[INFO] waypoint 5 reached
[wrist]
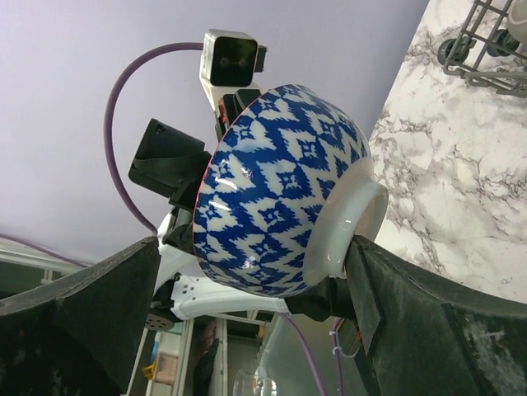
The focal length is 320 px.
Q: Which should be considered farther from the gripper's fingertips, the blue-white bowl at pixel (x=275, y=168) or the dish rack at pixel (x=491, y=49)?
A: dish rack
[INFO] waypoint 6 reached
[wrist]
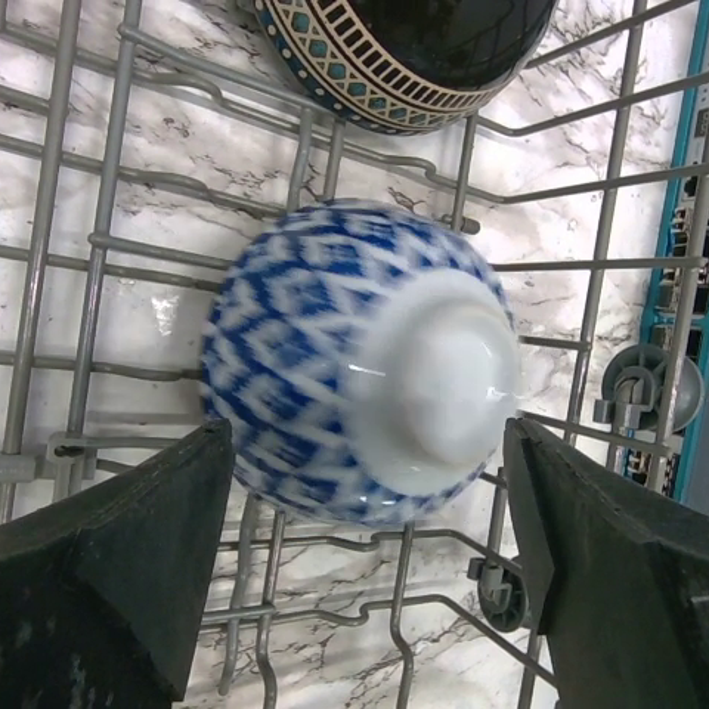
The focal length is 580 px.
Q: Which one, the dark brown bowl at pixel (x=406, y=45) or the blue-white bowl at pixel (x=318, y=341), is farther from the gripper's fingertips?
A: dark brown bowl
